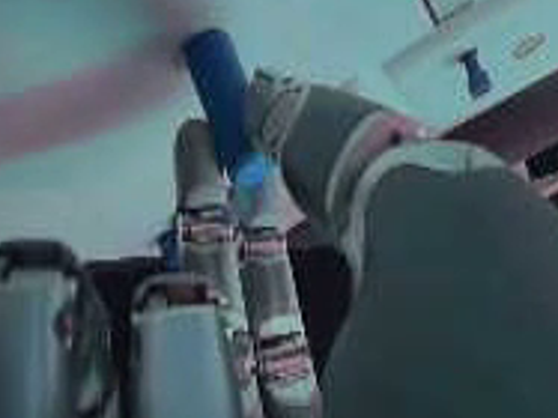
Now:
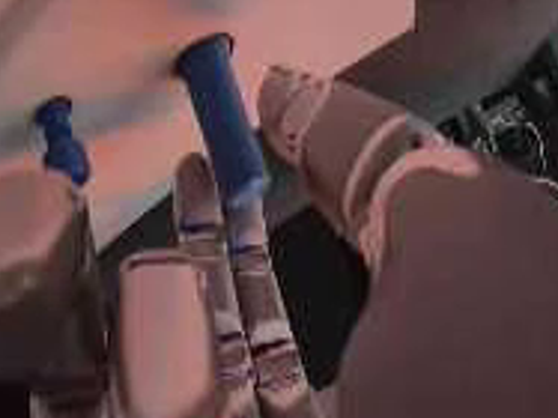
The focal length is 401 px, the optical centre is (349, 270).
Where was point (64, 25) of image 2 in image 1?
[504, 15]
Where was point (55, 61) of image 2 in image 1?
[489, 30]
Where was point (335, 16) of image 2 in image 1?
out of view
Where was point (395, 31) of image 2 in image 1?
out of view
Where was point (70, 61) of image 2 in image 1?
[493, 32]
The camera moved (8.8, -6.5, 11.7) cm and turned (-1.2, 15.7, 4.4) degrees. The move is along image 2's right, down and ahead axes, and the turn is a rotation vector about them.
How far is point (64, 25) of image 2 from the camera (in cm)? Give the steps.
Match in image 1: (504, 15)
Lens distortion: too large to triangulate
Depth: about 7.5 cm
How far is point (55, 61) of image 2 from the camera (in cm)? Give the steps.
Match in image 1: (489, 30)
Lens distortion: too large to triangulate
Depth: about 8.2 cm
